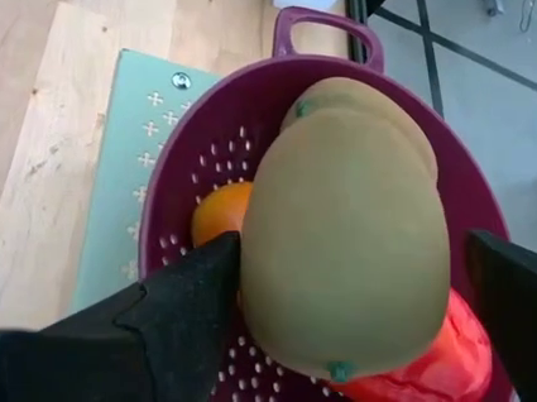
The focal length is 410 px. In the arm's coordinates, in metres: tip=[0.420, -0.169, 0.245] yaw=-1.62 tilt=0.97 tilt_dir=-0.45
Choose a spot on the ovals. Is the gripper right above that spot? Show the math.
Ovals: at (348, 245)
Spot straight below the gripper: (351, 247)
Gap right in the picture ≈ -0.013 m
Gap up in the picture ≈ -0.007 m
Picture right, in the arm's axes = (cos(yaw), sin(yaw)) = (cos(-1.62), sin(-1.62)) = (-0.049, -0.999)
Picture up, in the arm's axes = (-sin(yaw), cos(yaw)) = (0.999, -0.049)
Move = gap right × picture right + gap up × picture up = -0.013 × (-0.049, -0.999) + (-0.007) × (0.999, -0.049) = (-0.006, 0.013) m
Goal = tip + move = (0.420, -0.169) + (-0.006, 0.013) = (0.414, -0.156) m
Distance to move = √((-0.006)² + 0.013²) = 0.014 m
Lined up (within 0.02 m)? 0.014 < 0.02, so yes
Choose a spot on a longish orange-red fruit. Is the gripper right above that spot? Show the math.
Longish orange-red fruit: at (451, 354)
Spot straight below the gripper: (351, 247)
Gap right in the picture ≈ 0.046 m
Gap up in the picture ≈ -0.023 m
Picture right, in the arm's axes = (cos(yaw), sin(yaw)) = (cos(-1.62), sin(-1.62)) = (-0.049, -0.999)
Picture up, in the arm's axes = (-sin(yaw), cos(yaw)) = (0.999, -0.049)
Move = gap right × picture right + gap up × picture up = 0.046 × (-0.049, -0.999) + (-0.023) × (0.999, -0.049) = (-0.025, -0.045) m
Goal = tip + move = (0.420, -0.169) + (-0.025, -0.045) = (0.395, -0.214) m
Distance to move = √((-0.025)² + (-0.045)²) = 0.051 m
Lined up (within 0.02 m)? 0.051 ≥ 0.02, so no
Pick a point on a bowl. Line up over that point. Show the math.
Bowl: at (186, 195)
Spot straight below the gripper: (351, 247)
Gap right in the picture ≈ -0.038 m
Gap up in the picture ≈ 0.020 m
Picture right, in the arm's axes = (cos(yaw), sin(yaw)) = (cos(-1.62), sin(-1.62)) = (-0.049, -0.999)
Picture up, in the arm's axes = (-sin(yaw), cos(yaw)) = (0.999, -0.049)
Move = gap right × picture right + gap up × picture up = -0.038 × (-0.049, -0.999) + 0.020 × (0.999, -0.049) = (0.022, 0.037) m
Goal = tip + move = (0.420, -0.169) + (0.022, 0.037) = (0.442, -0.132) m
Distance to move = √(0.022² + 0.037²) = 0.043 m
Already lined up (within 0.02 m)? 0.043 ≥ 0.02, so no
